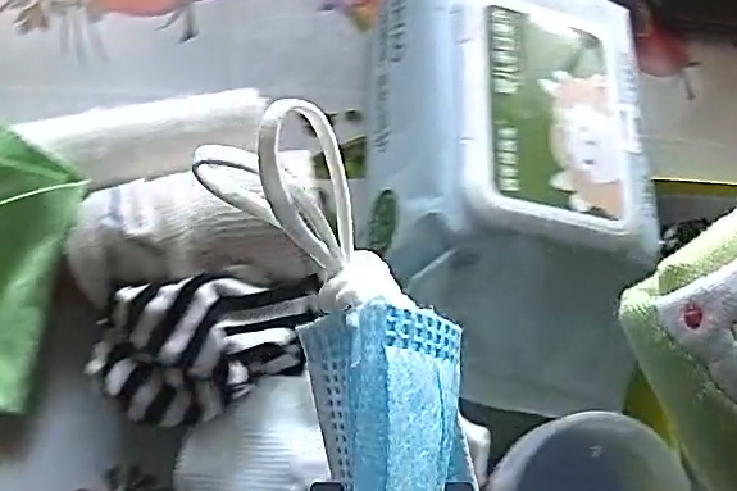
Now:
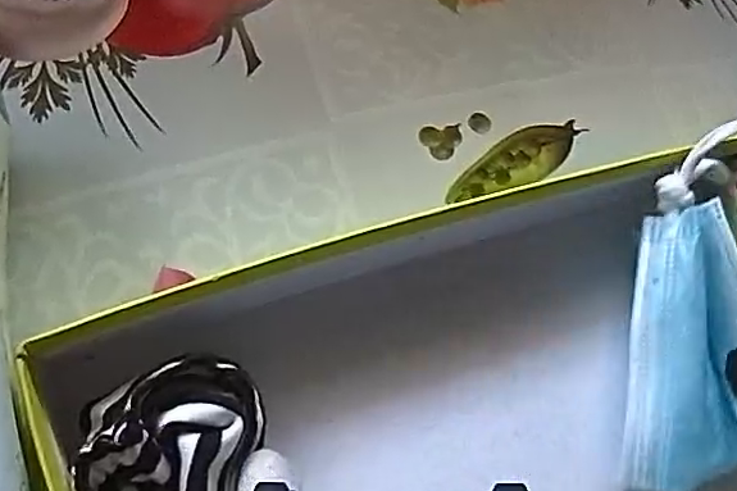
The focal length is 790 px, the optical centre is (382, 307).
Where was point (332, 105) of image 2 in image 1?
[727, 133]
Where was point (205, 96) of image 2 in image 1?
[668, 103]
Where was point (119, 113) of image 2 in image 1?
hidden
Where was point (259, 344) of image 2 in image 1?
hidden
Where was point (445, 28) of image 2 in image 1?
out of view
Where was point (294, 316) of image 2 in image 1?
hidden
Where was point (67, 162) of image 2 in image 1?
hidden
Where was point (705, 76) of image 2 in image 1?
out of view
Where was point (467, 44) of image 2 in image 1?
out of view
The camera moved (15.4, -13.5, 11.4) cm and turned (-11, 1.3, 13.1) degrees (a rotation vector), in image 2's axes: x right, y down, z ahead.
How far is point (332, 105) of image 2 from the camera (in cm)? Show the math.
Same point in image 1: (727, 133)
Lens distortion: too large to triangulate
Depth by eye: about 23.9 cm
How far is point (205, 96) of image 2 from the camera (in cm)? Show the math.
Same point in image 1: (668, 103)
Lens distortion: too large to triangulate
Depth by eye: about 22.9 cm
